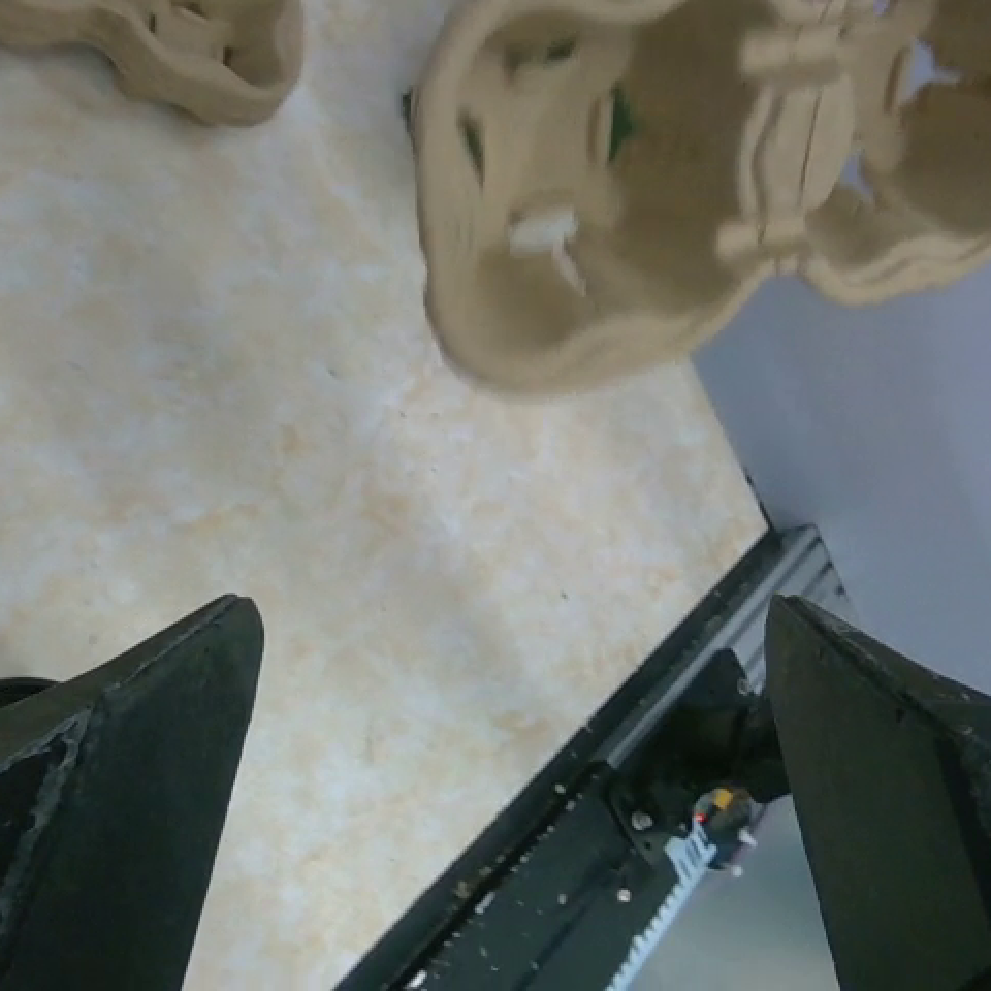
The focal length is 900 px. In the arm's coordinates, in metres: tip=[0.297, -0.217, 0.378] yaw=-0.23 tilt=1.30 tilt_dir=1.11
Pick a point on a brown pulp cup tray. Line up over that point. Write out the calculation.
Brown pulp cup tray: at (678, 149)
Going straight down, the gripper lands at: (11, 741)
Offset right in the image ≈ 0.049 m
Offset up in the image ≈ 0.120 m
Image right, in the arm's axes = (cos(yaw), sin(yaw)) = (cos(-0.23), sin(-0.23)) = (0.974, -0.228)
Image up, in the arm's axes = (-sin(yaw), cos(yaw)) = (0.228, 0.974)
Move = offset right × image right + offset up × image up = 0.049 × (0.974, -0.228) + 0.120 × (0.228, 0.974) = (0.075, 0.106) m
Goal = tip + move = (0.297, -0.217) + (0.075, 0.106) = (0.372, -0.111) m
Length of the move = √(0.075² + 0.106²) = 0.130 m
Already lined up (within 0.02 m)? 0.130 ≥ 0.02, so no
